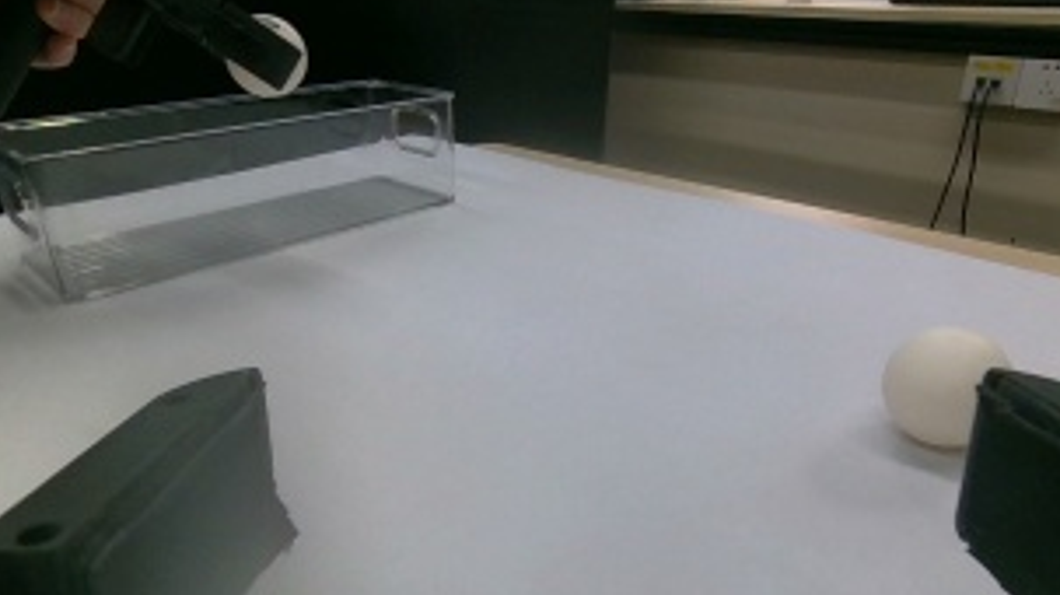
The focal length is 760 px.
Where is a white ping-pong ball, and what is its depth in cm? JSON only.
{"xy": [253, 85], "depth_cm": 38.0}
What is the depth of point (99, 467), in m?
0.068
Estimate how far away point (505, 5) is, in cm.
100.3
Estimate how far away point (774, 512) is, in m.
0.227
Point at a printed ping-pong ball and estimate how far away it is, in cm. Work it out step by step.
Location: (939, 365)
Endpoints: (910, 437), (963, 330)
Size in pixels = √((963 - 910)² + (437 - 330)²) = 119 px
Physical size ≈ 3.8 cm
Distance = focal length · physical size / size in pixels = 760 · 3.8 / 119 = 24.3 cm
